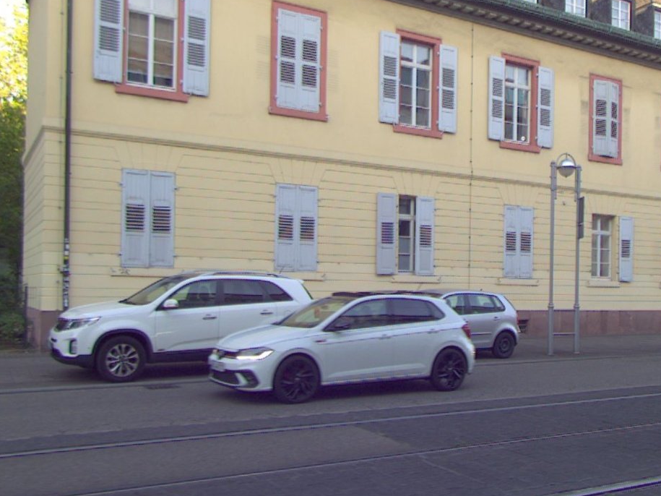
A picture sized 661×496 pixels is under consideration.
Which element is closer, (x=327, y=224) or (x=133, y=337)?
(x=133, y=337)

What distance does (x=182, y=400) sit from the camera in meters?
9.21

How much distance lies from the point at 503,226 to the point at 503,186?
1106mm

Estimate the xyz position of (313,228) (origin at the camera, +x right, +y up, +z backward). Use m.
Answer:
(-0.38, 0.47, -17.62)

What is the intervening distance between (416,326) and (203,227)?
736 cm

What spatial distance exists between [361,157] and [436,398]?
10.2 m

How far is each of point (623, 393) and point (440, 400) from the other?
2452 millimetres

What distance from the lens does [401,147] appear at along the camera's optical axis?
61.7ft

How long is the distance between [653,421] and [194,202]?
37.8 feet

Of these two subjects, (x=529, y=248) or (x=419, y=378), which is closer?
(x=419, y=378)

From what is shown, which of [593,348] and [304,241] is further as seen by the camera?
[304,241]

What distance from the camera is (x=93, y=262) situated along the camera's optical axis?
1526 centimetres

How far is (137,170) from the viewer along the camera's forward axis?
15.7 meters

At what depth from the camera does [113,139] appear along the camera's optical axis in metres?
15.5

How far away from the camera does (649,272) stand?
2318cm

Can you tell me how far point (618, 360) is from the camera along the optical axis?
14044 mm

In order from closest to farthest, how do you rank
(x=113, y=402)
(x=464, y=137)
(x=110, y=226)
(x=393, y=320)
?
(x=113, y=402) → (x=393, y=320) → (x=110, y=226) → (x=464, y=137)

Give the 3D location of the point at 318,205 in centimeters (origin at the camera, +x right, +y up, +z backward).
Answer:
(-27, 101, -1772)

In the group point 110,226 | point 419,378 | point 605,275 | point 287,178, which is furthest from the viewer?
point 605,275

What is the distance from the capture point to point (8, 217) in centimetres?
2405

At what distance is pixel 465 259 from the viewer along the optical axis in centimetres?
1970

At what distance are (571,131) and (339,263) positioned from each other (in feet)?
29.4

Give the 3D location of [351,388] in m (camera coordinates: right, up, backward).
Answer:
(0.31, -1.95, -10.22)
